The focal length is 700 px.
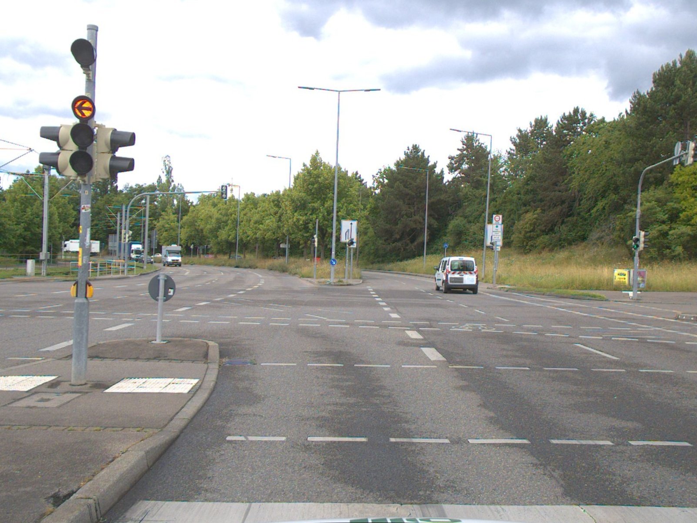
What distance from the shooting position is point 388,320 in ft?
59.5

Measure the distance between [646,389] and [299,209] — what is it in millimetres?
53826

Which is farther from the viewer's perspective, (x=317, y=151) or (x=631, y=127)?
(x=317, y=151)

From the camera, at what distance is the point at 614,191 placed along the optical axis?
2630 inches

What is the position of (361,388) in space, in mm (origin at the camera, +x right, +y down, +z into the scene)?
(155, 1430, 8333)

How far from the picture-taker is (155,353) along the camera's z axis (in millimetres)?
10393

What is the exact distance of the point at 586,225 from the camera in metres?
67.4

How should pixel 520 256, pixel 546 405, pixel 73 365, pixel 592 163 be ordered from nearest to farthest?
pixel 546 405
pixel 73 365
pixel 592 163
pixel 520 256

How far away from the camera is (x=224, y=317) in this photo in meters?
18.1

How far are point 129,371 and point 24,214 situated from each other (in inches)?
2992

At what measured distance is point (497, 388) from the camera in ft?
27.4

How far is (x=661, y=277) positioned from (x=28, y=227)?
6464 cm

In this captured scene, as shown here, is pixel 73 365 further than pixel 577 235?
No

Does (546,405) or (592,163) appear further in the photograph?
(592,163)

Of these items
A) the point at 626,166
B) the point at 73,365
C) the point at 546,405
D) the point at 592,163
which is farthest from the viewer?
the point at 592,163

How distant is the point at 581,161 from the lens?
61.6m

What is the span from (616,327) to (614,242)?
48.2 meters

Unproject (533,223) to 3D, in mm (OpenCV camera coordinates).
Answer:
(18778, -3639, 70941)

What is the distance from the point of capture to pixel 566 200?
71.5 m

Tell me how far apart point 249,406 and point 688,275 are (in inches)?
1430

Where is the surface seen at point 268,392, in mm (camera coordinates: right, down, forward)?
(-905, 1422, 8051)

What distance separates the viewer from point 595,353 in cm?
1179

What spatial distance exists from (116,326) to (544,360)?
8928mm
